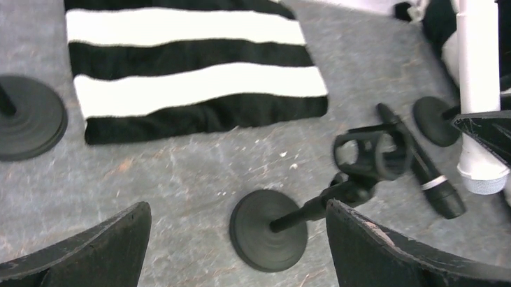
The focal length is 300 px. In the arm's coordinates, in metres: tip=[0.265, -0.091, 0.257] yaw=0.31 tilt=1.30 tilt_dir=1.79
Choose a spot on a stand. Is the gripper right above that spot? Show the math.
Stand: pixel (8, 120)
Spot straight below the gripper: (176, 260)
Gap right in the image ≈ -0.203 m
Gap up in the image ≈ 0.144 m
Image right, in the arm's axes = (cos(yaw), sin(yaw)) = (cos(0.31), sin(0.31)) = (0.952, 0.305)
Image up, in the arm's axes = (-sin(yaw), cos(yaw)) = (-0.305, 0.952)
Move = gap right × image right + gap up × image up = -0.203 × (0.952, 0.305) + 0.144 × (-0.305, 0.952) = (-0.237, 0.075) m
Target = tip + move = (0.265, -0.091) + (-0.237, 0.075) = (0.028, -0.016) m
Distance to move = √((-0.237)² + 0.075²) = 0.249 m
Lined up (within 0.02 m)? 0.249 ≥ 0.02, so no
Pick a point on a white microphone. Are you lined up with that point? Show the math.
White microphone: pixel (484, 172)
Spot straight below the gripper: (176, 260)
Gap right in the image ≈ 0.316 m
Gap up in the image ≈ 0.085 m
Image right, in the arm's axes = (cos(yaw), sin(yaw)) = (cos(0.31), sin(0.31)) = (0.952, 0.305)
Image up, in the arm's axes = (-sin(yaw), cos(yaw)) = (-0.305, 0.952)
Move = gap right × image right + gap up × image up = 0.316 × (0.952, 0.305) + 0.085 × (-0.305, 0.952) = (0.275, 0.177) m
Target = tip + move = (0.265, -0.091) + (0.275, 0.177) = (0.540, 0.086) m
Distance to move = √(0.275² + 0.177²) = 0.327 m
Lined up (within 0.02 m)? 0.327 ≥ 0.02, so no
